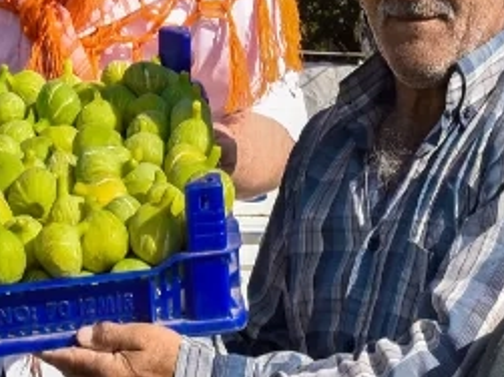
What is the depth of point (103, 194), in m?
2.163
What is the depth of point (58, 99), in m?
2.375
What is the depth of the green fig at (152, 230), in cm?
211.7
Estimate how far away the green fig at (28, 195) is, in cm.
216.8
